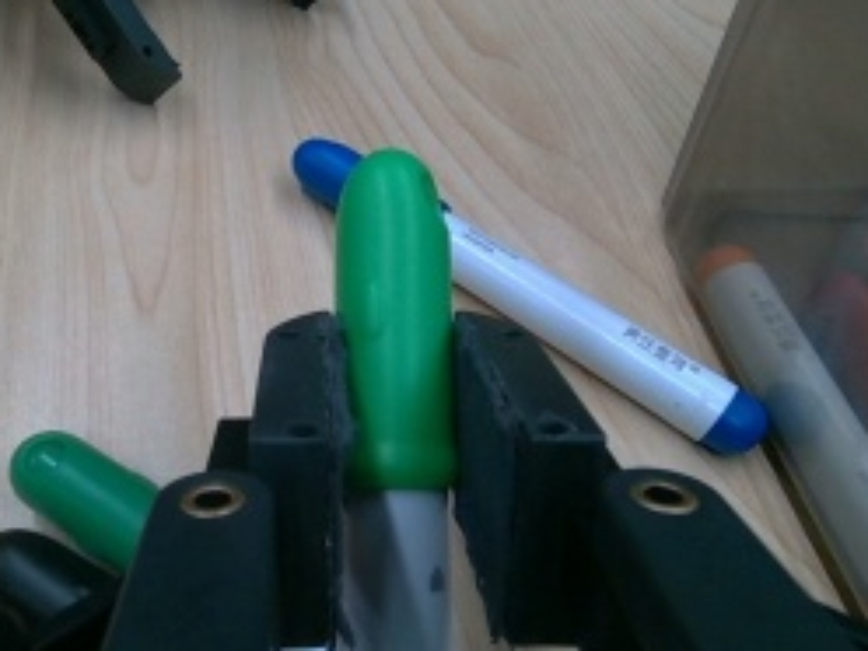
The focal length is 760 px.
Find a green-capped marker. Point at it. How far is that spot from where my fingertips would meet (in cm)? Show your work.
Where the fingertips would meet: at (391, 366), depth ≈ 11.2 cm
Green-capped marker: at (92, 495), depth ≈ 14.0 cm
Ahead = object depth - fingertip depth = 14.0 - 11.2 = 2.8 cm
Right of the fingertips ≈ -5.3 cm
Down from the fingertips ≈ 2.5 cm
Total distance = √(ahead² + right² + down²) = √(2.8² + (-5.3)² + 2.5²) = 6.5 cm
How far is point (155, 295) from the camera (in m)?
0.192
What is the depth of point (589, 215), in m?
0.221
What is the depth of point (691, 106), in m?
0.259
